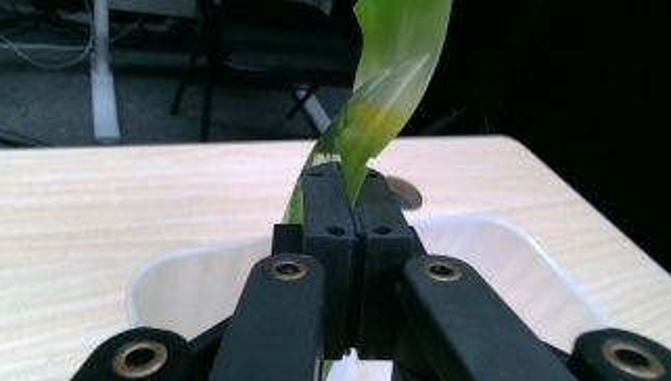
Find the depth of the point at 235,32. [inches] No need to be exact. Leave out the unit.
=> 43
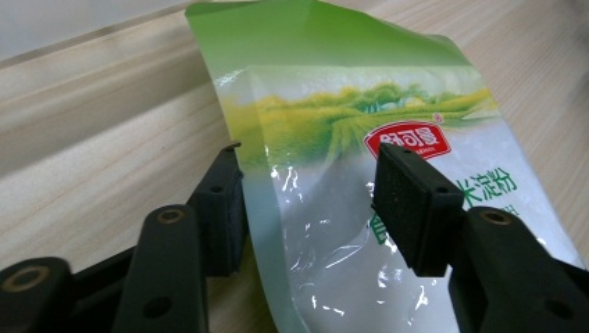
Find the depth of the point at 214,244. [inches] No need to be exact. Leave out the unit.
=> 3
